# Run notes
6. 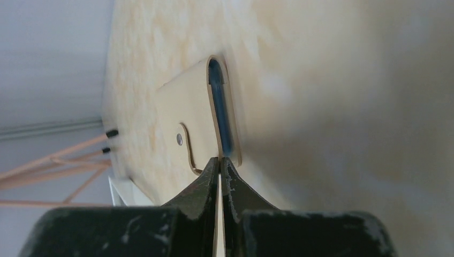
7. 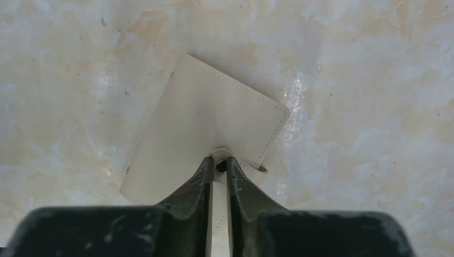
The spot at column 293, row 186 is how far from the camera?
Approx. 17.0 cm.

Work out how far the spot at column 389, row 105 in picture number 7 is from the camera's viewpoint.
Approx. 15.6 cm.

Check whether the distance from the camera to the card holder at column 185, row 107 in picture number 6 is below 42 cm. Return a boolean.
True

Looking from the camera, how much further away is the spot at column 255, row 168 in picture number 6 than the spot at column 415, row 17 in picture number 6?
Approx. 7.7 cm.

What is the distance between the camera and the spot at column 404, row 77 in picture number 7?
Approx. 15.2 cm.

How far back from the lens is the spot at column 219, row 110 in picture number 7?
Approx. 15.5 cm.

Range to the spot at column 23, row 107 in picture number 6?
Approx. 63.9 cm.

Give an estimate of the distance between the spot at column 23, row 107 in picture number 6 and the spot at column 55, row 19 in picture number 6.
Approx. 38.4 cm.

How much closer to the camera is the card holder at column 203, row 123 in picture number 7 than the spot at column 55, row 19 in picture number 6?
24.1 cm.

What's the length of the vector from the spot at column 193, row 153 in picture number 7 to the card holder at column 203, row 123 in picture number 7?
Approx. 2.3 cm.

